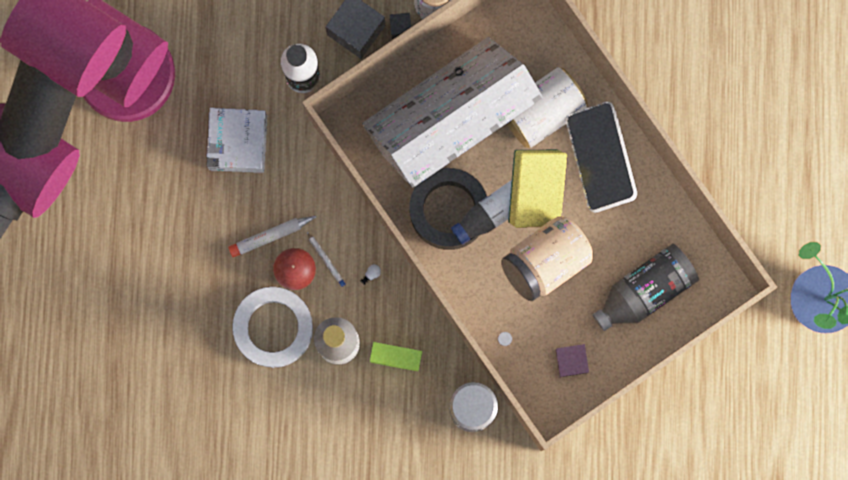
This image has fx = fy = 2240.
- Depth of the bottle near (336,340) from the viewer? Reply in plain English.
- Its depth is about 3.1 m.
